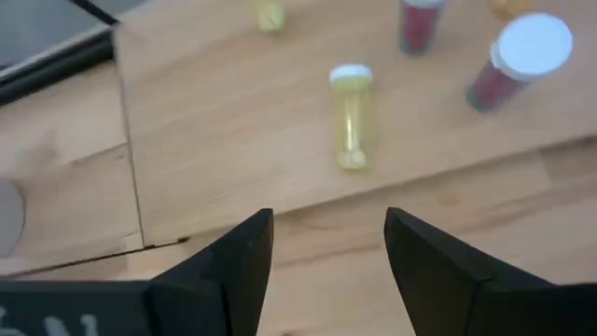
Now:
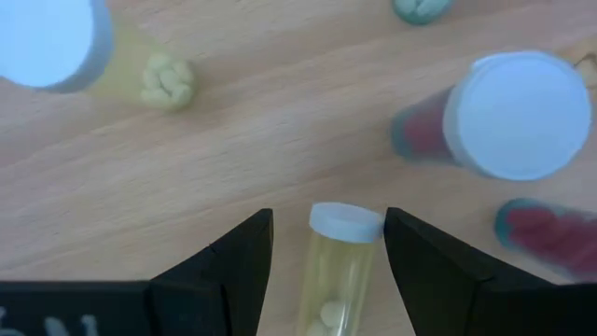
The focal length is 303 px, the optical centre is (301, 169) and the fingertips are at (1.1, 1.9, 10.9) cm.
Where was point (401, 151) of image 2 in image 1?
[403, 44]
